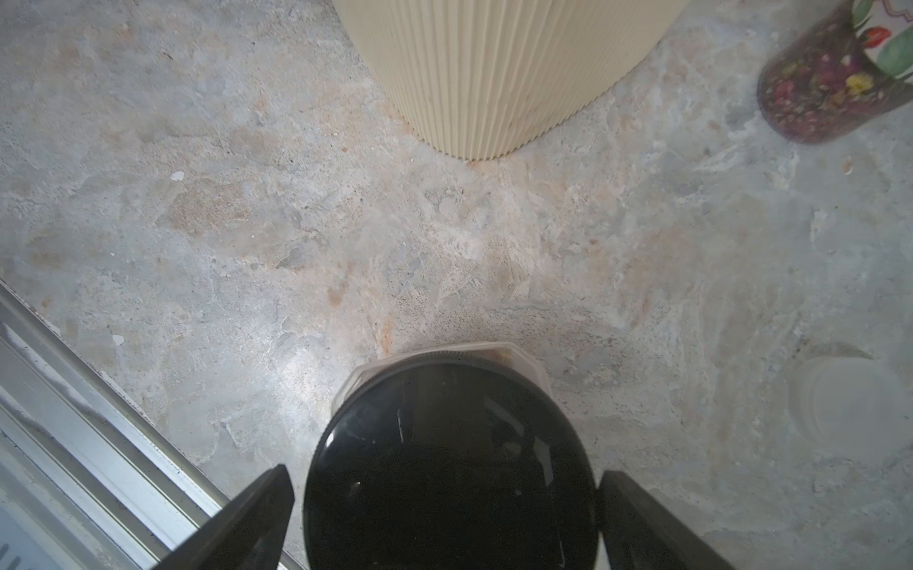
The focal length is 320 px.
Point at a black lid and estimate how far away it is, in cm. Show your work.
Position in the image: (451, 476)
Endpoints: (312, 461), (587, 461)
Size in the image = 587 - 312 = 275 px
True size ≈ 8.0 cm
Distance from the camera = focal length * true size / size in the image = 320 * 8.0 / 275 = 9.3 cm
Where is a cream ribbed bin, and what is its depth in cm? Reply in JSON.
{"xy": [486, 70], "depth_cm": 13.9}
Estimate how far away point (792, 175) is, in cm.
20.7
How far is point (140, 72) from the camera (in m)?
0.234
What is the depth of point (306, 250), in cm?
21.6
